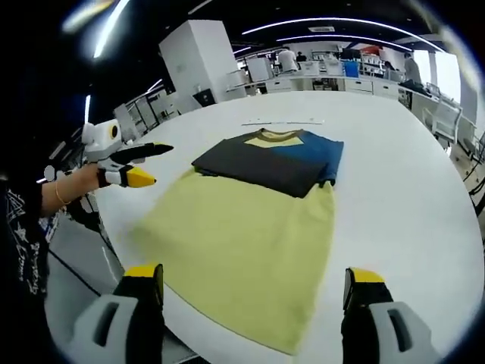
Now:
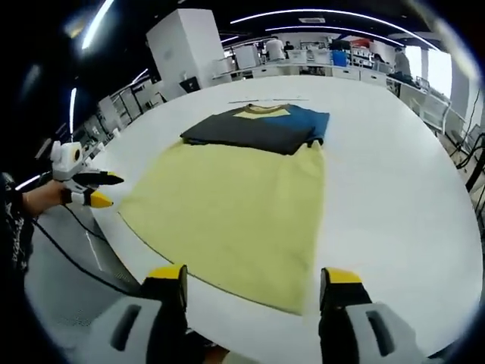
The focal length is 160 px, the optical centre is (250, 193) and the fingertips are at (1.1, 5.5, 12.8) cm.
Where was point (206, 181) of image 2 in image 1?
[216, 222]
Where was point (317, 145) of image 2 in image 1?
[329, 186]
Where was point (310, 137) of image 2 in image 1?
[322, 177]
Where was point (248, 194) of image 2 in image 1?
[256, 241]
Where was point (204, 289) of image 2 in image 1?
[214, 328]
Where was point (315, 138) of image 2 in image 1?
[328, 178]
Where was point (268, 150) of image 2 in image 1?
[279, 190]
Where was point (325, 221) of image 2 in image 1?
[328, 274]
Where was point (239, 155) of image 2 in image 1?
[249, 194]
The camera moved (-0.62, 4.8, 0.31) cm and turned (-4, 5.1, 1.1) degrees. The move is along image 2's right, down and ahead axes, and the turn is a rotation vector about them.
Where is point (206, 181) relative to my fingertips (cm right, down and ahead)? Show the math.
Same point in image 1: (216, 222)
Lens distortion: small
Without the rotation = (216, 222) rotated by (4, -5.1, -1.1) degrees = (202, 212)
Shift in y = 212 - 181 = 31 px
Pixels from centre = 212 - 193 = 19 px
Depth = (focal length * move down - pixels from centre * move ahead) / shift = (160 * 4.8 - 19 * 0.31) / 31 = (768 - 5.89) / 31 = 762.11 / 31 = 24.6 cm
Right of the camera ≈ -7.0 cm
Down from the camera ≈ -1.9 cm
Offset = (right, down, depth) - fingertips = (-7.0, -1.9, 24.6) - (1.1, 5.5, 12.8) = (-8.1, -7.4, 11.8) cm
Would the fingertips close on that exact spot? no
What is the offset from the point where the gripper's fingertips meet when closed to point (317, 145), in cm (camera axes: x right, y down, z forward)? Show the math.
Same point in image 1: (329, 186)
Lens distortion: too large to triangulate
Depth by eye ≈ 23.4 cm
Right of the camera ≈ 10.8 cm
Down from the camera ≈ -7.8 cm
Offset = (right, down, depth) - fingertips = (10.8, -7.8, 23.4) - (1.1, 5.5, 12.8) = (9.7, -13.3, 10.6) cm
Would the fingertips close on that exact spot? no
